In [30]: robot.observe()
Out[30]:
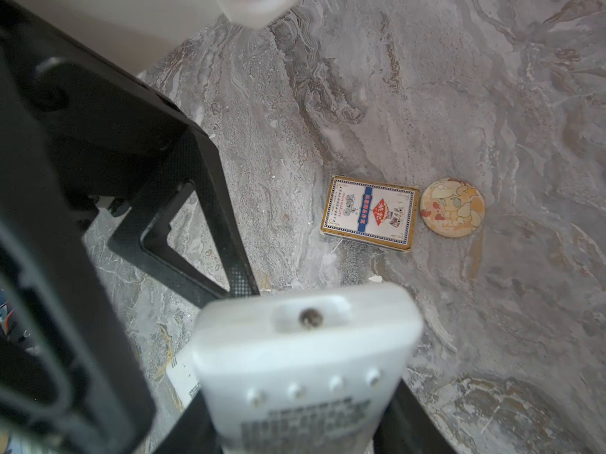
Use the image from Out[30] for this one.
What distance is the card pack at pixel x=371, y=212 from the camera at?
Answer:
approximately 10.1 inches
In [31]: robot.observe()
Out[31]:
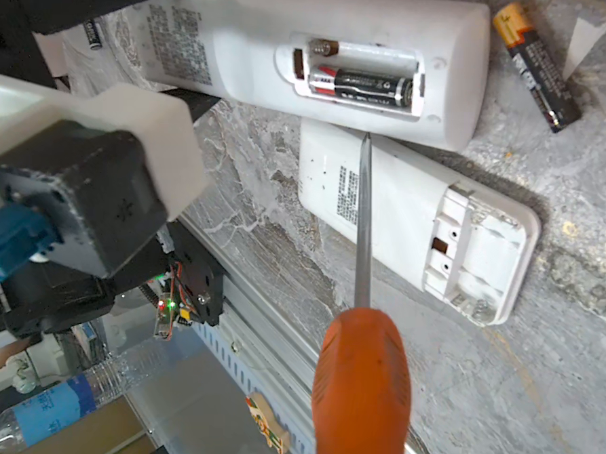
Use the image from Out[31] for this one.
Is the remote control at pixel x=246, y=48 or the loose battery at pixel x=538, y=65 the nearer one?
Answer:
the loose battery
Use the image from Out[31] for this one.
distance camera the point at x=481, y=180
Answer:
approximately 7.1 inches
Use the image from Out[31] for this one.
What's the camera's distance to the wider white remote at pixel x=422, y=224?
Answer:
approximately 7.4 inches
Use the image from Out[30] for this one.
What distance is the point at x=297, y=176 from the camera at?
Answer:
approximately 11.9 inches
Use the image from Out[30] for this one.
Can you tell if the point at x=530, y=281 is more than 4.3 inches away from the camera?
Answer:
yes
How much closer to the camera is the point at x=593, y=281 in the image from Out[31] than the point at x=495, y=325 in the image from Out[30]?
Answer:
3.0 inches
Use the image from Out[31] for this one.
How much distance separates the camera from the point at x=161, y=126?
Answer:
approximately 5.2 inches
